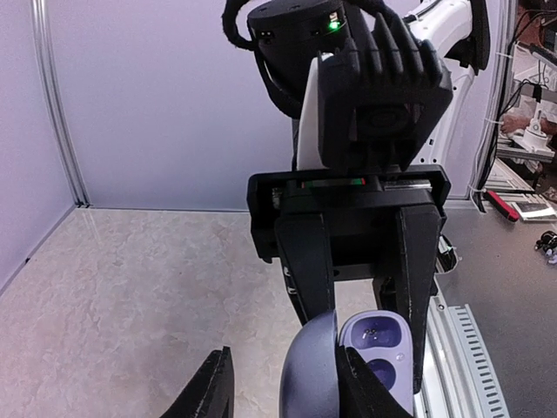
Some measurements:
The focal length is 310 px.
How far does the camera sit from the surface at (x=462, y=347)?
Answer: approx. 344 mm
Camera distance of the surface at (x=478, y=324)?
Answer: approx. 372 mm
From where this photo was taken, how far away is the surface at (x=378, y=169)?
Answer: approx. 143 mm
